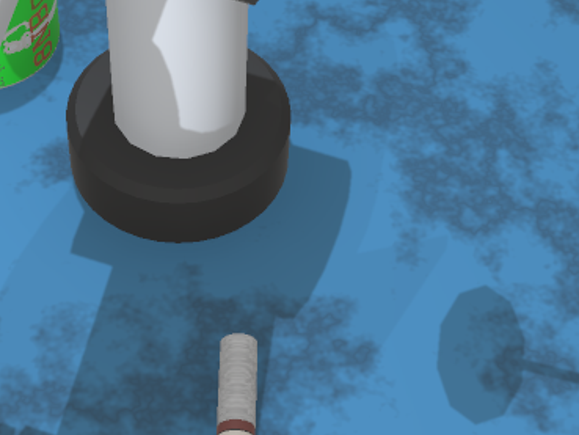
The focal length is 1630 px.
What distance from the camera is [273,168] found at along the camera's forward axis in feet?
2.148

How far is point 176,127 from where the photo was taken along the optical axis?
2.066ft

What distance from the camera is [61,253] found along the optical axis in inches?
25.92

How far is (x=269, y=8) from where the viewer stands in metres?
0.742

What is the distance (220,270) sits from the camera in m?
0.657

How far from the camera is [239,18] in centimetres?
60.0

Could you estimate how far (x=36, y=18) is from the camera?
0.685 metres

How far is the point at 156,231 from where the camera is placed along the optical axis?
0.654 meters
